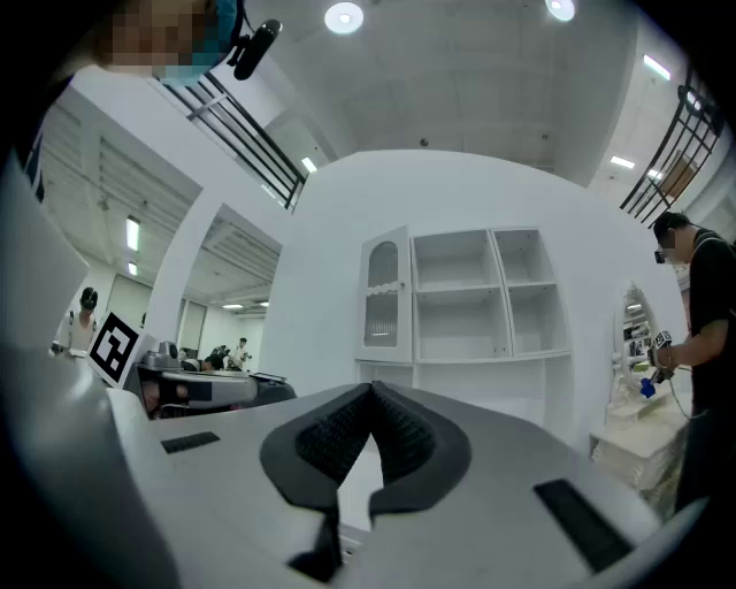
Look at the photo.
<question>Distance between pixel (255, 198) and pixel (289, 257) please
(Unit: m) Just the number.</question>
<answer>0.72</answer>
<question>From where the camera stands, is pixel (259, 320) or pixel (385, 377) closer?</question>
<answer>pixel (385, 377)</answer>
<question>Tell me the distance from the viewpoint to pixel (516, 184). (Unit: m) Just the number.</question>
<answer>1.06</answer>
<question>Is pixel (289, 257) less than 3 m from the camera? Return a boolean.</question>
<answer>True</answer>
